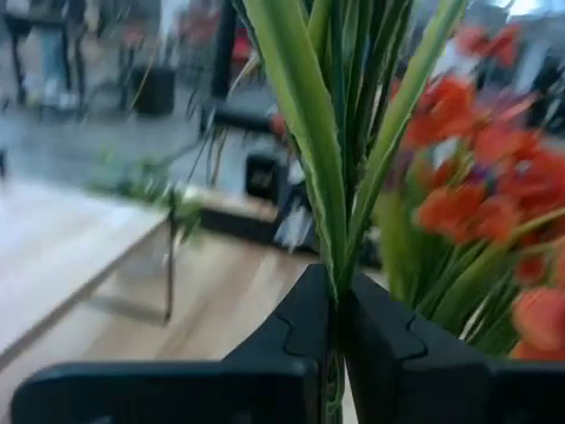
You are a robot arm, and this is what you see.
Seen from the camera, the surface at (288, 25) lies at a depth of 7.6 centimeters.
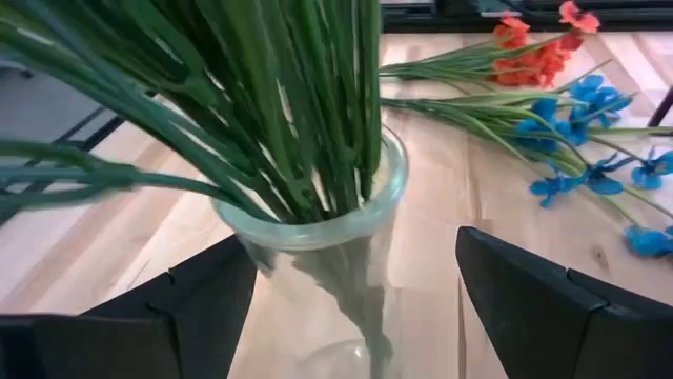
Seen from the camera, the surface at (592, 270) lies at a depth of 20.2 centimeters.
